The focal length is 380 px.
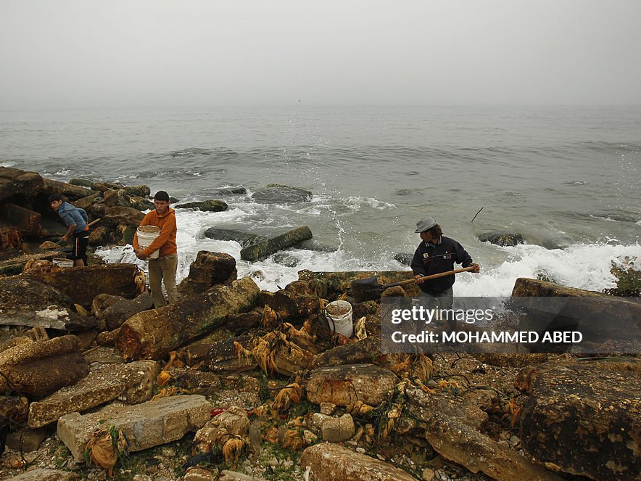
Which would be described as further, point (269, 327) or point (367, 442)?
point (269, 327)

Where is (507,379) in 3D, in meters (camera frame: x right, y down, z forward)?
(2.10, 1.57, 4.30)

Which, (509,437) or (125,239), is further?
(125,239)

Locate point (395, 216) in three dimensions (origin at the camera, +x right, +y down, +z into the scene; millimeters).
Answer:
(2893, -920, 14705)

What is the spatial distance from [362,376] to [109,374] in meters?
2.72

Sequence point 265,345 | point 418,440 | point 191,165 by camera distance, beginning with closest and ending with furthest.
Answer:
point 418,440 → point 265,345 → point 191,165

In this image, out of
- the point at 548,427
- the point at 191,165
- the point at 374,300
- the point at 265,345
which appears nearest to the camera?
the point at 548,427

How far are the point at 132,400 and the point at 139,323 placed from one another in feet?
3.60

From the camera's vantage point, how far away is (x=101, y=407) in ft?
12.2

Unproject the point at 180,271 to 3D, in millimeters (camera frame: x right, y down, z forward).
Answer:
(-3445, 768, 9119)

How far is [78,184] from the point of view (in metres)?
16.7

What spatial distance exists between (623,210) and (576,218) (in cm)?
238

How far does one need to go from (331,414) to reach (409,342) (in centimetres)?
142

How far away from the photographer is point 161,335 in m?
4.76

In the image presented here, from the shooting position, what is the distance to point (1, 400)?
11.5 feet

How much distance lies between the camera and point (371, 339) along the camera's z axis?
443 centimetres

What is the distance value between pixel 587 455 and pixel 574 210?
15.3 m

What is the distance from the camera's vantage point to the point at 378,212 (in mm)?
15195

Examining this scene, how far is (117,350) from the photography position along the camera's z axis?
4735 millimetres

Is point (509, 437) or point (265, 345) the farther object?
point (265, 345)

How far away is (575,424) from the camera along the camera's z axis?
2.71 m

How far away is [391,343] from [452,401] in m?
0.94

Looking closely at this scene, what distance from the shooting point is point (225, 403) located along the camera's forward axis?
4012mm
